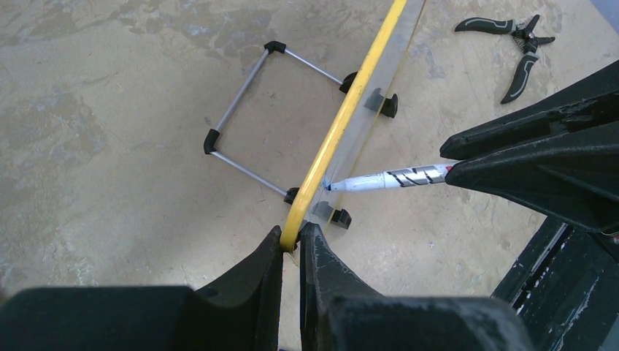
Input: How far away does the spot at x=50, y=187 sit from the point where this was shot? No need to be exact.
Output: 28 centimetres
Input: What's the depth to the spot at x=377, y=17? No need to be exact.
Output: 41 centimetres
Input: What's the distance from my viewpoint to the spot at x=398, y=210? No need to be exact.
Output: 37 centimetres
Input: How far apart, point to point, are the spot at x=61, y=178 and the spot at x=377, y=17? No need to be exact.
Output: 40 centimetres
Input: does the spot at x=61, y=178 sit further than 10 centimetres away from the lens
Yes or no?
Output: yes
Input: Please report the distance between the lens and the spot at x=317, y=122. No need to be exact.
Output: 36 centimetres
